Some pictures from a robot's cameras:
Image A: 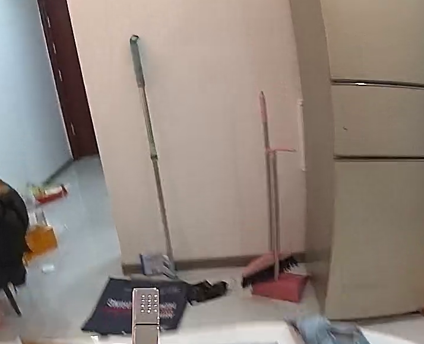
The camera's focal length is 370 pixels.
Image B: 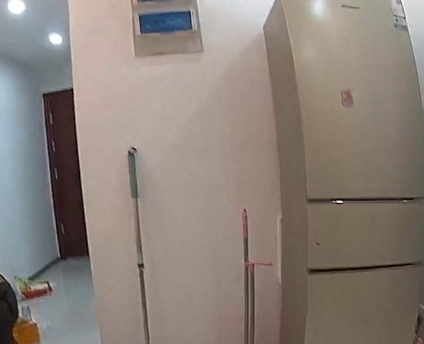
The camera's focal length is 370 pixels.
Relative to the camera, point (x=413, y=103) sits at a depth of 4.1 ft.
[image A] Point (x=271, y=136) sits 5.4 ft from the camera.
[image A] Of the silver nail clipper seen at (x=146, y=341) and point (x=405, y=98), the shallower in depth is the silver nail clipper seen at (x=146, y=341).
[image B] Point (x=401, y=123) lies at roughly 4.1 ft from the camera.
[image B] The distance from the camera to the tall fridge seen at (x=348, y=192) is 4.1 ft.
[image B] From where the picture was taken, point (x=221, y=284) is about 5.6 ft away.
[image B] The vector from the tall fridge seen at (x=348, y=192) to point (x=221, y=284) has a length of 2.6 ft.
